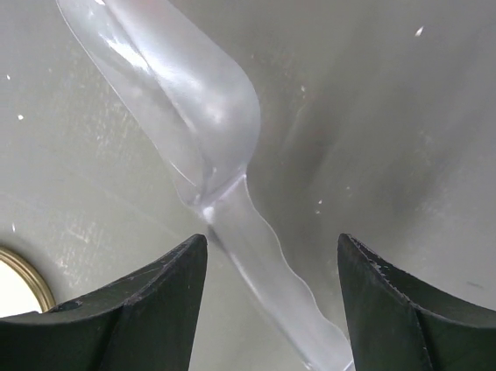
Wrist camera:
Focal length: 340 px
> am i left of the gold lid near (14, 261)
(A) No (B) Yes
(A)
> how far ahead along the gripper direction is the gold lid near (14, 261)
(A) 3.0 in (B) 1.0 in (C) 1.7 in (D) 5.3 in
(B)
